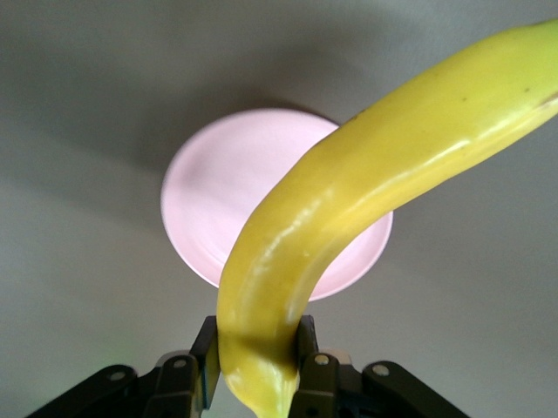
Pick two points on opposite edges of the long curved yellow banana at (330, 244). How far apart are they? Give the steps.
Actual size: about 16.1 cm
Edge pixels: (221, 367), (526, 26)
Apparent size = sqrt((526 - 221)^2 + (367 - 26)^2) = 457 px
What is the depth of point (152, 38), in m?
0.237
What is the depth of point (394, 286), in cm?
34.9
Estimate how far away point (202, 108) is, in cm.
26.1
